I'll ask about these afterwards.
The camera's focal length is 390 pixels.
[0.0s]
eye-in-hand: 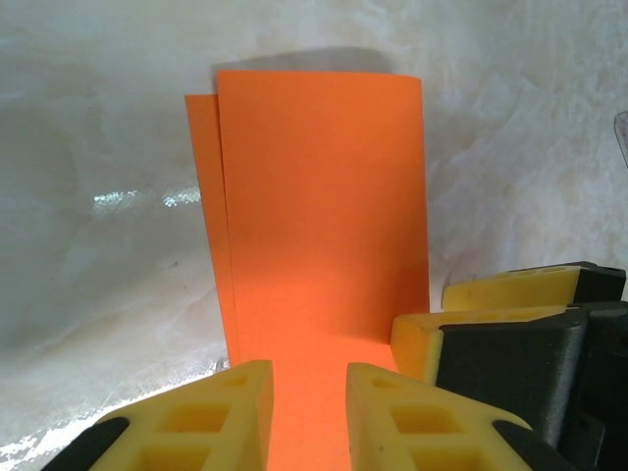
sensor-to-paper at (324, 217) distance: 14.9 cm
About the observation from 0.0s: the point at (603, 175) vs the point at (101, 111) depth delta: 21.2 cm
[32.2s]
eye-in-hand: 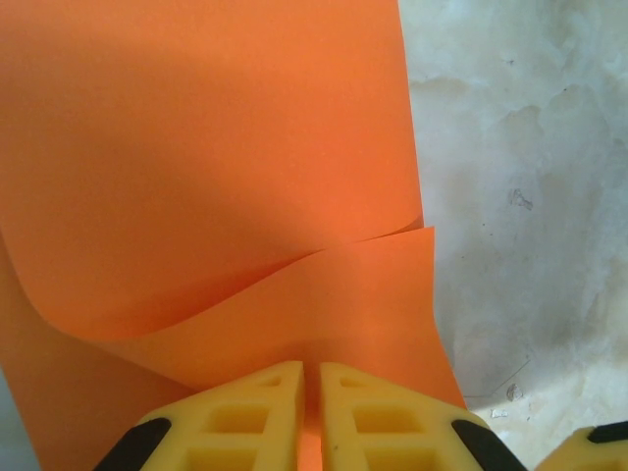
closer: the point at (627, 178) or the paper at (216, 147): the paper at (216, 147)
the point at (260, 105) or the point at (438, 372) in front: the point at (260, 105)
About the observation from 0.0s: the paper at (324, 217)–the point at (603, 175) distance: 29.9 cm
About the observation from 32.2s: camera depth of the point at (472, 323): 12.5 cm
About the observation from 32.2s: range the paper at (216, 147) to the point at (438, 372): 9.0 cm
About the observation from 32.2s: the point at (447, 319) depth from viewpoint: 11.9 cm
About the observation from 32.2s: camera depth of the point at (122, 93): 6.8 cm
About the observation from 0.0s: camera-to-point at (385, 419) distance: 6.4 cm
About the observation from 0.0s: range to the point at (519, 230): 24.8 cm
